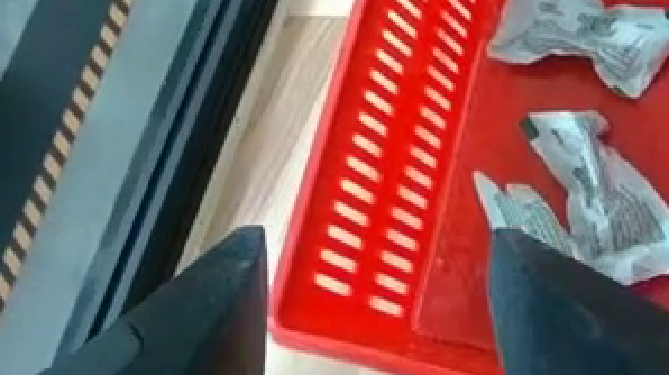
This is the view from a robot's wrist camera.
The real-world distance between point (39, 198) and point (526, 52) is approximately 178 cm.
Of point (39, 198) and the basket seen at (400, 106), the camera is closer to the basket seen at (400, 106).
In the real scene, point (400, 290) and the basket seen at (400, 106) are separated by 6 cm, point to point.
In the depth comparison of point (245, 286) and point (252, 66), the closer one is point (245, 286).
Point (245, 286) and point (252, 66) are 24 cm apart.
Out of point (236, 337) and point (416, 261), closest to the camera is point (236, 337).
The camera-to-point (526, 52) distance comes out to 23 cm.
